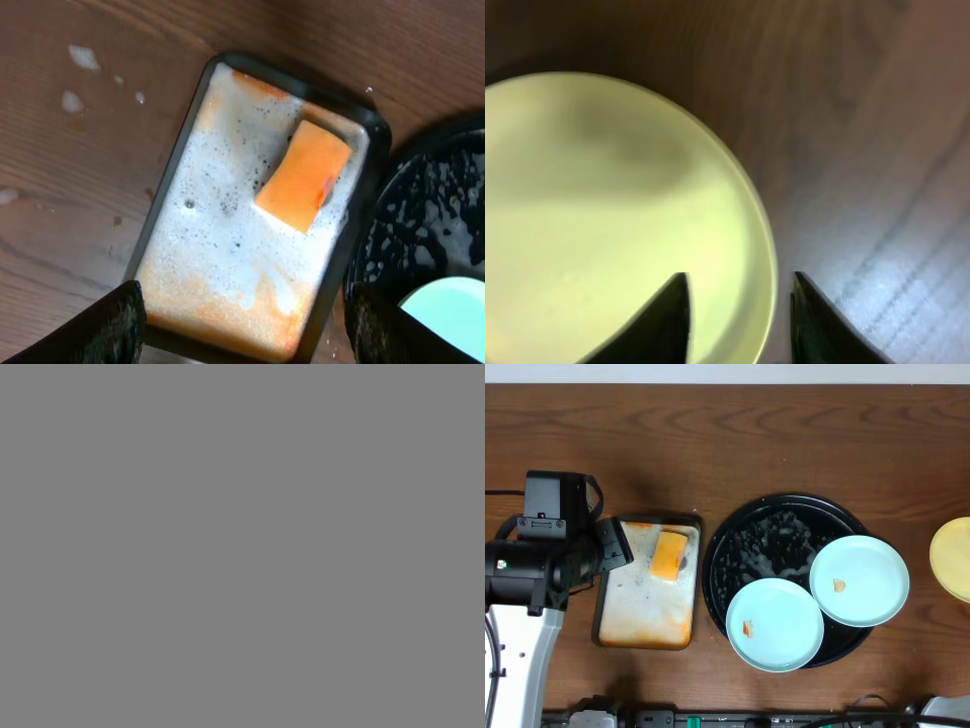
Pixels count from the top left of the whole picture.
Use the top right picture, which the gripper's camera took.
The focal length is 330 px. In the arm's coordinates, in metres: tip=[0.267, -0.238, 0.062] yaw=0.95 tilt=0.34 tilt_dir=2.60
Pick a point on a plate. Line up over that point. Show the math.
Plate: at (587, 222)
Where the gripper would land: (739, 238)
Error right in the picture ≈ -0.077 m
Error up in the picture ≈ 0.006 m
Picture right, in the arm's axes = (cos(yaw), sin(yaw)) = (cos(0.95), sin(0.95)) = (0.582, 0.813)
Picture up, in the arm's axes = (-sin(yaw), cos(yaw)) = (-0.813, 0.582)
Move = error right × picture right + error up × picture up = -0.077 × (0.582, 0.813) + 0.006 × (-0.813, 0.582) = (-0.050, -0.059) m
Target = tip + move = (0.267, -0.238) + (-0.050, -0.059) = (0.217, -0.297) m
Length of the move = √((-0.050)² + (-0.059)²) = 0.077 m
Already lined up (within 0.02 m)? 0.077 ≥ 0.02, so no
